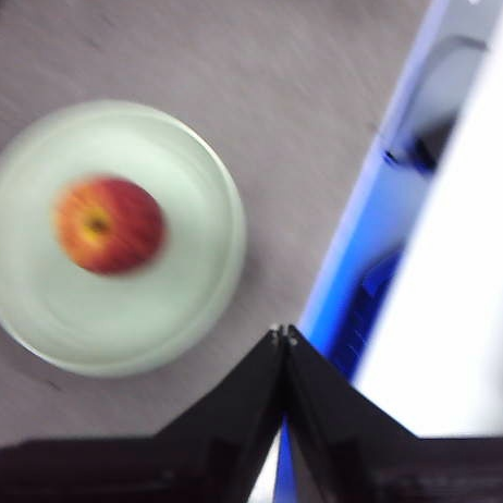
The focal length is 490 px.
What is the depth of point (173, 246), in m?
0.389
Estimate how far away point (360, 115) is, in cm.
40.6
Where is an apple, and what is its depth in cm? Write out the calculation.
Position in the image: (109, 222)
Endpoints: (59, 241), (159, 207)
Size in pixels = √((159 - 59)² + (241 - 207)²) = 106 px
True size ≈ 7.3 cm
Distance from the camera = focal length × true size / size in pixels = 490 × 7.3 / 106 = 33.7 cm
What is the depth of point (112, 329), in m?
0.376
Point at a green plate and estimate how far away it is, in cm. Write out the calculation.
Position in the image: (93, 323)
Endpoints: (26, 347), (189, 130)
Size in pixels = √((189 - 26)² + (347 - 130)²) = 271 px
True size ≈ 20.0 cm
Distance from the camera = focal length × true size / size in pixels = 490 × 20.0 / 271 = 36.2 cm
